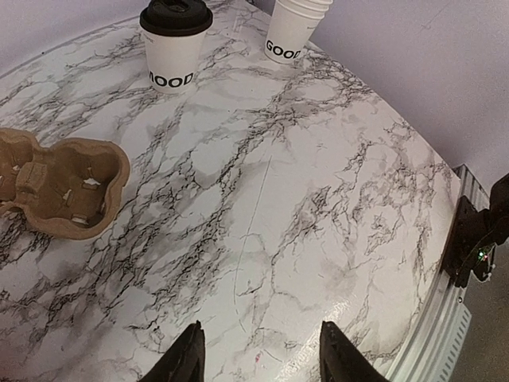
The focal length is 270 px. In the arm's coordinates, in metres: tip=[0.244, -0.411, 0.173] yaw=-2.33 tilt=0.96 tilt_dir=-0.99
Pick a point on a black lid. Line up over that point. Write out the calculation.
Black lid: pixel (167, 17)
Spot straight below the gripper: (211, 331)
Error right in the picture ≈ -0.092 m
Error up in the picture ≈ 0.293 m
Picture right, in the arm's axes = (cos(yaw), sin(yaw)) = (cos(-2.33), sin(-2.33)) = (-0.688, -0.725)
Picture up, in the arm's axes = (-sin(yaw), cos(yaw)) = (0.725, -0.688)
Move = error right * picture right + error up * picture up = -0.092 * (-0.688, -0.725) + 0.293 * (0.725, -0.688) = (0.276, -0.135) m
Target = tip + move = (0.244, -0.411) + (0.276, -0.135) = (0.520, -0.546) m
Length of the move = sqrt(0.276^2 + (-0.135)^2) = 0.307 m
Already lined up (within 0.02 m)? 0.307 >= 0.02, so no
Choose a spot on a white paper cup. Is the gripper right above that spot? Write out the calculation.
White paper cup: pixel (294, 23)
Spot straight below the gripper: (211, 331)
Error right in the picture ≈ 0.081 m
Error up in the picture ≈ 0.417 m
Picture right, in the arm's axes = (cos(yaw), sin(yaw)) = (cos(-2.33), sin(-2.33)) = (-0.688, -0.725)
Picture up, in the arm's axes = (-sin(yaw), cos(yaw)) = (0.725, -0.688)
Move = error right * picture right + error up * picture up = 0.081 * (-0.688, -0.725) + 0.417 * (0.725, -0.688) = (0.247, -0.346) m
Target = tip + move = (0.244, -0.411) + (0.247, -0.346) = (0.491, -0.757) m
Length of the move = sqrt(0.247^2 + (-0.346)^2) = 0.425 m
Lined up (within 0.02 m)? 0.425 >= 0.02, so no
